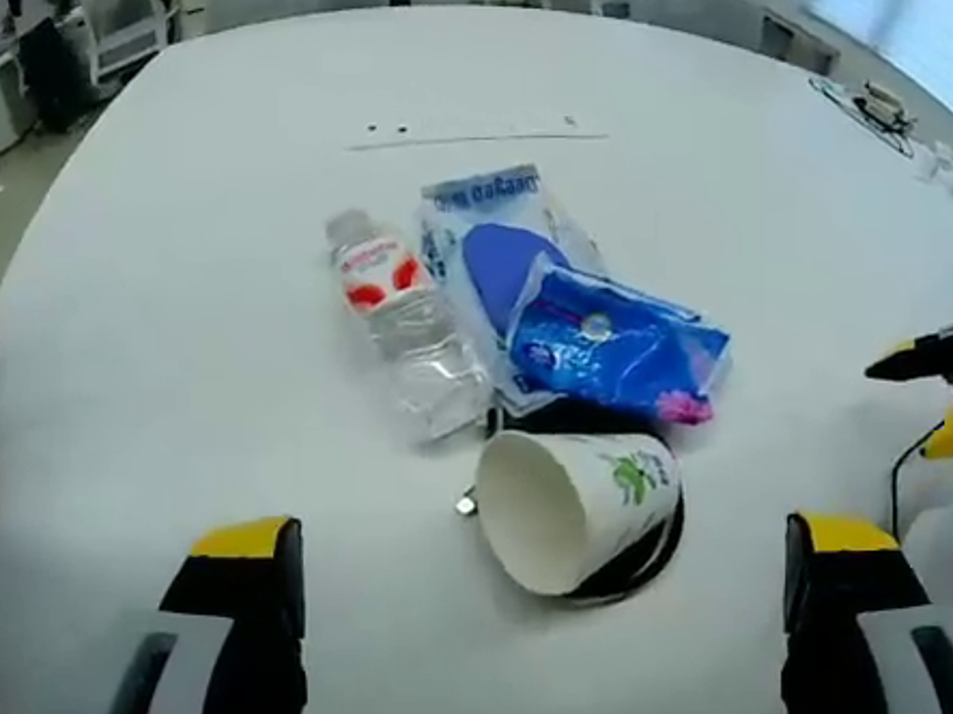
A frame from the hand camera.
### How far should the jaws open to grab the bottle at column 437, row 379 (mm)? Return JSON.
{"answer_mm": 45}

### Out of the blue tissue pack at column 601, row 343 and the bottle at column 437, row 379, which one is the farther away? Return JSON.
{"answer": "blue tissue pack"}

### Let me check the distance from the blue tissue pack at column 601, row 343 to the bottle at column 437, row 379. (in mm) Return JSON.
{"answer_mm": 100}

